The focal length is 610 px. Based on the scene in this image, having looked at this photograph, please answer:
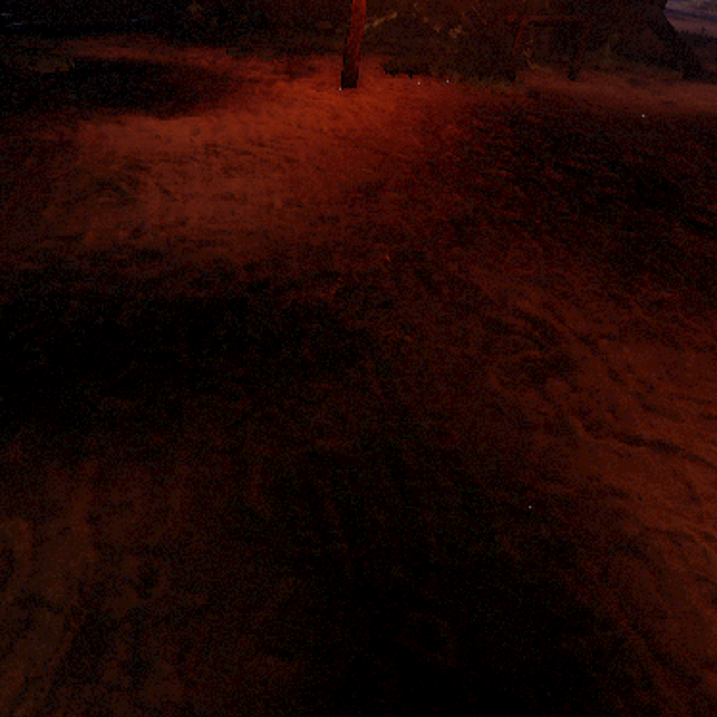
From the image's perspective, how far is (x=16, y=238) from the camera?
3.80m

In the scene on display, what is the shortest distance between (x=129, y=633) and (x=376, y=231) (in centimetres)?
323

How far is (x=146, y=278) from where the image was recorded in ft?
11.8

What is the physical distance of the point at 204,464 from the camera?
253cm

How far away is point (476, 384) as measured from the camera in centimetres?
316

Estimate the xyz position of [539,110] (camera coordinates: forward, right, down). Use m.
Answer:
(8.02, 2.37, -3.27)

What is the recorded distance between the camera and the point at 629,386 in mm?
3323

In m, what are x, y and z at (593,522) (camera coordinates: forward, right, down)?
(2.53, 0.96, 0.67)

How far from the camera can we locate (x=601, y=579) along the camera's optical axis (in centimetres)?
232

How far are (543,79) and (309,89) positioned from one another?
431 centimetres

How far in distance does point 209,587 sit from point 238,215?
2.96 meters

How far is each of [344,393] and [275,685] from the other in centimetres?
140

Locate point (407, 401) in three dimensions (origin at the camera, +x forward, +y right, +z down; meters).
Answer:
(2.99, 0.24, 0.21)

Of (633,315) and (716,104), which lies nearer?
(633,315)

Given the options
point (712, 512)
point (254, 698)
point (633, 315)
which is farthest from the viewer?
point (633, 315)

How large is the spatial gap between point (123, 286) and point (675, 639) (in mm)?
3138

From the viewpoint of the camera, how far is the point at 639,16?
37.2 feet

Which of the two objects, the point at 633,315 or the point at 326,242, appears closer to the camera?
the point at 633,315

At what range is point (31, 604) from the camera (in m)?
1.99

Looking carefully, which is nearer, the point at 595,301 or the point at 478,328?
the point at 478,328

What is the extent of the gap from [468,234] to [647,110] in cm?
586

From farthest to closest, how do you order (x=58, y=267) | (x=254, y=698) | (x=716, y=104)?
(x=716, y=104), (x=58, y=267), (x=254, y=698)

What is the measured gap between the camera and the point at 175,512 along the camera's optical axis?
7.60 feet
